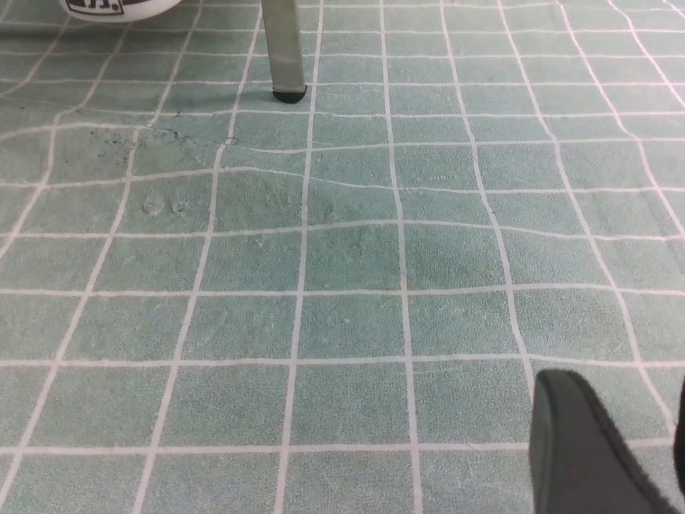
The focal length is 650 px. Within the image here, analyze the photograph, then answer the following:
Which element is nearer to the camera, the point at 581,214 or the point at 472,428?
the point at 472,428

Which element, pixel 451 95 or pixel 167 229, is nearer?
pixel 167 229

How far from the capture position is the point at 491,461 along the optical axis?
232 millimetres

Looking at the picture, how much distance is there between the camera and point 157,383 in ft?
0.884

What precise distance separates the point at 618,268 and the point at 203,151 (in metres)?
0.245

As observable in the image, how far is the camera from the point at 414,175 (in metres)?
0.370

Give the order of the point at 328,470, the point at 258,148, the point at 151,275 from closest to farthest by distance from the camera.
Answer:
1. the point at 328,470
2. the point at 151,275
3. the point at 258,148

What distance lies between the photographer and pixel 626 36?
19.28 inches

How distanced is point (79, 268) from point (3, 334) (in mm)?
47

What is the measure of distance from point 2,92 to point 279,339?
320 millimetres

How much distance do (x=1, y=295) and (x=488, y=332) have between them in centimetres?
22.6

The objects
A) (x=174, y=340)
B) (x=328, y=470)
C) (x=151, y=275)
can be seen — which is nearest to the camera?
(x=328, y=470)

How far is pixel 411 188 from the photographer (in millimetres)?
360

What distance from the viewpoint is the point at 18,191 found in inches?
14.71

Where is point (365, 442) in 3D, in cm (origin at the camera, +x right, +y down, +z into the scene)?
(0.9, 7.0, 24.2)

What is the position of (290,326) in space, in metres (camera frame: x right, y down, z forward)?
(-0.023, 0.031, 0.288)

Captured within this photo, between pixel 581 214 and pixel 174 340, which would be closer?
pixel 174 340

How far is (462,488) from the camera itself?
0.738 ft

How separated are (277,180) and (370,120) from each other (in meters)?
0.085

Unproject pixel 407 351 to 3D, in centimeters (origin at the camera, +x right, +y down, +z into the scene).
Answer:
(2.7, 4.0, 27.3)

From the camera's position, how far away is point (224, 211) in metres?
0.354

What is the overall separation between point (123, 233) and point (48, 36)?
0.288 meters

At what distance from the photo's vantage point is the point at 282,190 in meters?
0.365
